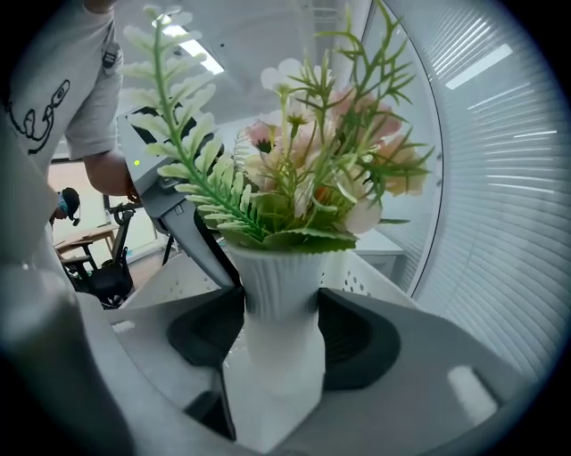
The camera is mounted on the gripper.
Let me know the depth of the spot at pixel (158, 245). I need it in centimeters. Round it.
That's 222 centimeters.
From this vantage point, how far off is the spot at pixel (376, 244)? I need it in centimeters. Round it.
The camera is 59 centimeters from the spot at pixel (376, 244).
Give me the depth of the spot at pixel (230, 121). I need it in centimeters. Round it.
The depth is 242 centimeters.
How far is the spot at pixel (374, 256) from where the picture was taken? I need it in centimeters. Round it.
That's 54 centimeters.
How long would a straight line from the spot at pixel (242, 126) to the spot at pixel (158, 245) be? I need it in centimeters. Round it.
I get 306 centimeters.
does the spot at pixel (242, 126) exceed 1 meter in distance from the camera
yes
